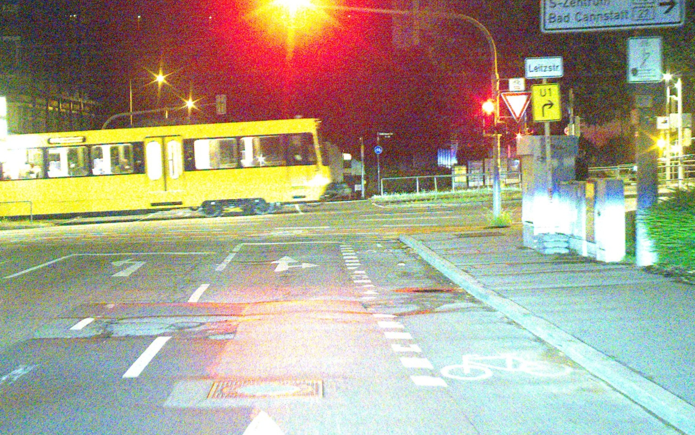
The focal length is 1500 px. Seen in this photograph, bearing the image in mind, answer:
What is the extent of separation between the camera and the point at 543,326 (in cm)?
1402

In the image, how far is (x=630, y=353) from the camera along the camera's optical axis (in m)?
11.7

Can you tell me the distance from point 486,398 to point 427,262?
14441 mm

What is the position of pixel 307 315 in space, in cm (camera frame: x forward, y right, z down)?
(1606, -43, 105)

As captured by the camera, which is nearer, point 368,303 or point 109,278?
point 368,303

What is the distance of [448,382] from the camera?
11226mm

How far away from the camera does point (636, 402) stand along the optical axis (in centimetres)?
1001

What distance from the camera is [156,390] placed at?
10.7 m

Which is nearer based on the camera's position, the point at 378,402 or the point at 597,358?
the point at 378,402

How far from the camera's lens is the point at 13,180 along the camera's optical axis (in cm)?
5593

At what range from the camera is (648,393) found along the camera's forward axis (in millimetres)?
9765

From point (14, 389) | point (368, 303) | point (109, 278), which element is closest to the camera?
point (14, 389)

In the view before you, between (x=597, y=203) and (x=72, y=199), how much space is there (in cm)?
3590

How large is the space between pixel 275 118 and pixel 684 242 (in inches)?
1482

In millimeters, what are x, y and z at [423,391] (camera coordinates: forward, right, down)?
(10686, 539, 1229)

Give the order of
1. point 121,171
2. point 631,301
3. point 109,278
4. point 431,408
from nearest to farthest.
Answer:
point 431,408 → point 631,301 → point 109,278 → point 121,171

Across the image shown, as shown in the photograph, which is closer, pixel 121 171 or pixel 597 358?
pixel 597 358

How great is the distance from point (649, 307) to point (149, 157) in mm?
41906

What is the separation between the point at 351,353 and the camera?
12.7 meters

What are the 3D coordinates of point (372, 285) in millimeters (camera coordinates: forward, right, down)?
(20050, 340, 905)

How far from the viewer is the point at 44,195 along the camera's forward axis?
183ft

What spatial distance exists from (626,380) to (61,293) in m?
10.8

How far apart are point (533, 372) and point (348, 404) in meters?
2.10
